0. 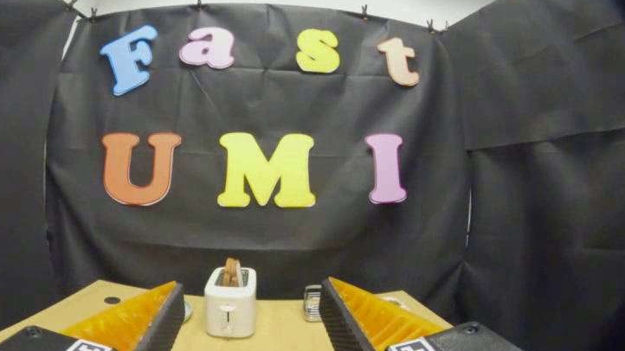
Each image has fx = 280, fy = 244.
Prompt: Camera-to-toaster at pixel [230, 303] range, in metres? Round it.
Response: 0.56

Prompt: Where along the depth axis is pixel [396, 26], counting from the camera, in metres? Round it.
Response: 1.22

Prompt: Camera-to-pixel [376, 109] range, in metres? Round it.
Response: 1.12

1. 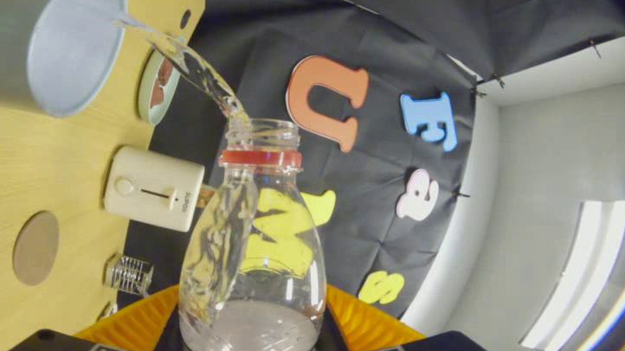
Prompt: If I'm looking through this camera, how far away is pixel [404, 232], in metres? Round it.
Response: 1.20

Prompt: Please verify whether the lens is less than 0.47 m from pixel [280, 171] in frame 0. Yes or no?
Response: no

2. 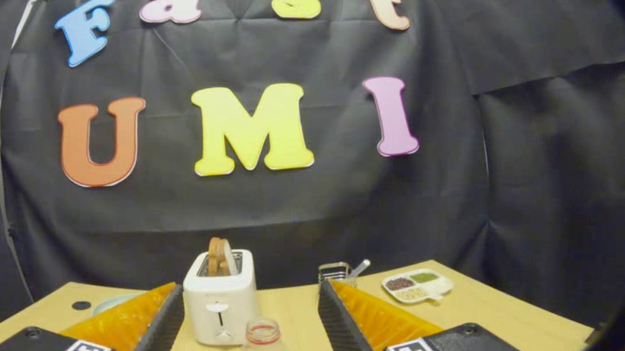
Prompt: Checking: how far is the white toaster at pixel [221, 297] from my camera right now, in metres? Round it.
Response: 0.38

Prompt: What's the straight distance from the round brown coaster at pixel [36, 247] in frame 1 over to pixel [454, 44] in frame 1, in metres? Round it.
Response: 1.43

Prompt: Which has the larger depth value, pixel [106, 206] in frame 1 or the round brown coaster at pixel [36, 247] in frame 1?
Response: pixel [106, 206] in frame 1

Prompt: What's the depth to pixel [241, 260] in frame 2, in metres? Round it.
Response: 0.53

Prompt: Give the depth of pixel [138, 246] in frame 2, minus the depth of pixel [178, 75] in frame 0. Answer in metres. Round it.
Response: -0.29

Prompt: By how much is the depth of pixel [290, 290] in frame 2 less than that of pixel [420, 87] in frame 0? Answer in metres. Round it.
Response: 0.53

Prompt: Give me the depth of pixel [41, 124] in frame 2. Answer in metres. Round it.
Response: 0.61

